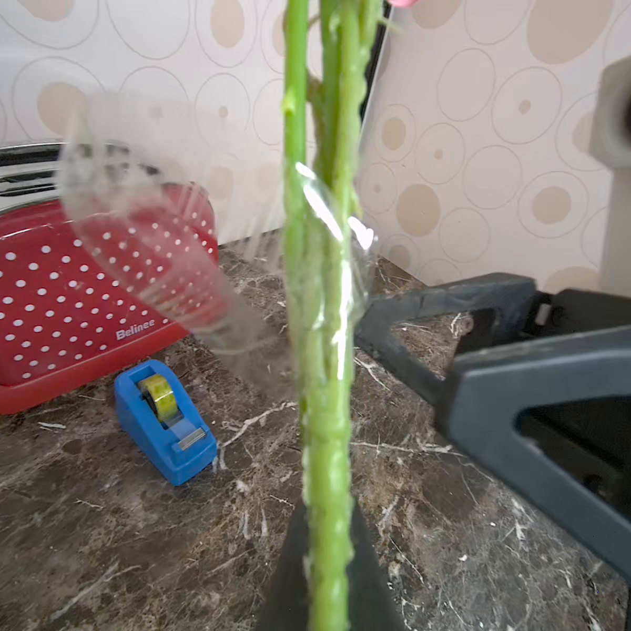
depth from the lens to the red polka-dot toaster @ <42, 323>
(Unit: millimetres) 326 millimetres
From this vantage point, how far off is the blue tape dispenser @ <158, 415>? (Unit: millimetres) 348 millimetres
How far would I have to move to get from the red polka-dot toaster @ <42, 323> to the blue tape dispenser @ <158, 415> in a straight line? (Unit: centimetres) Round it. 13 centimetres
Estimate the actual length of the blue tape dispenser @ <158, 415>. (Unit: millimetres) 123 millimetres
